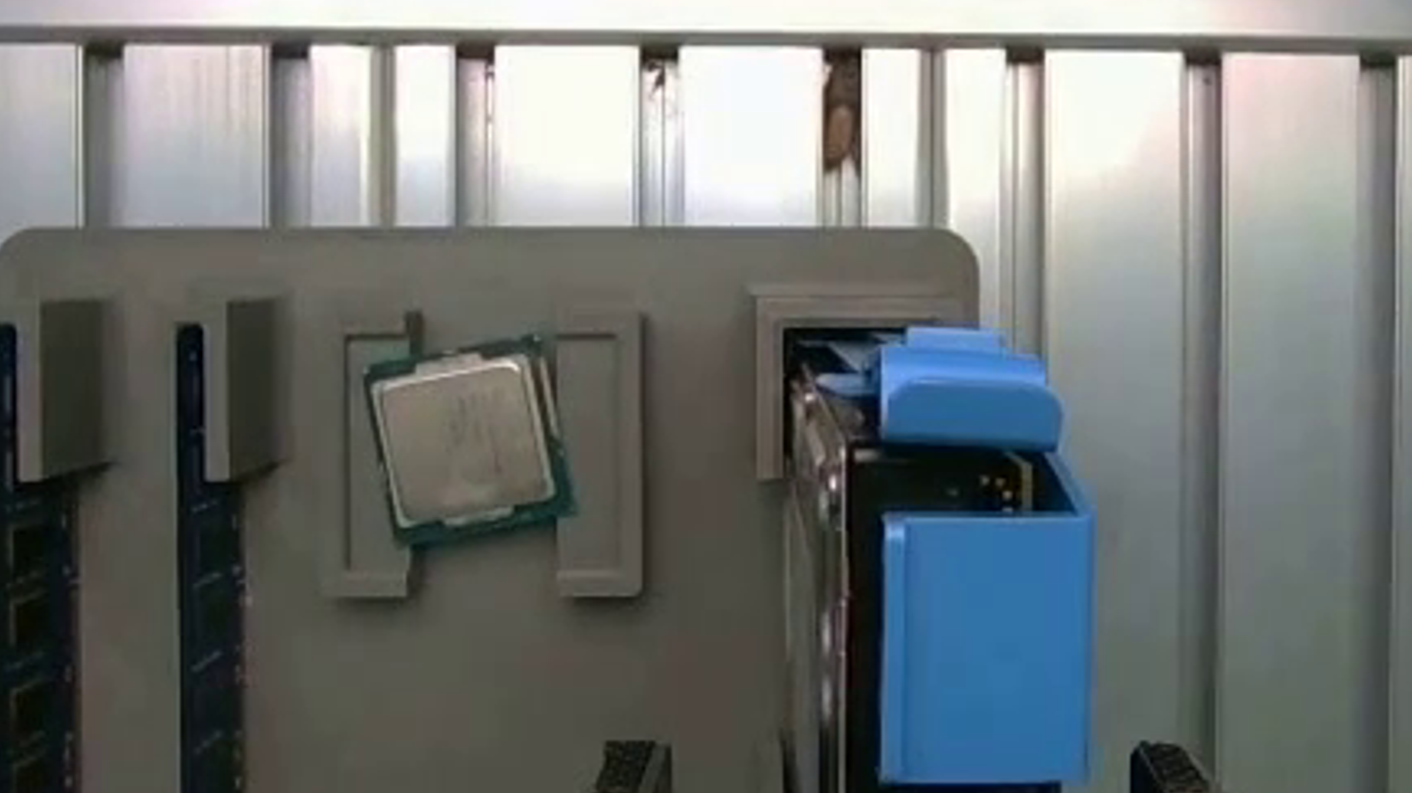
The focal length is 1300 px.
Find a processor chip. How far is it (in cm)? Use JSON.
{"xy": [466, 417], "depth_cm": 26.1}
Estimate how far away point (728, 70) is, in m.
0.283
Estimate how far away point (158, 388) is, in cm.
26.9
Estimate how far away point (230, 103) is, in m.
0.278
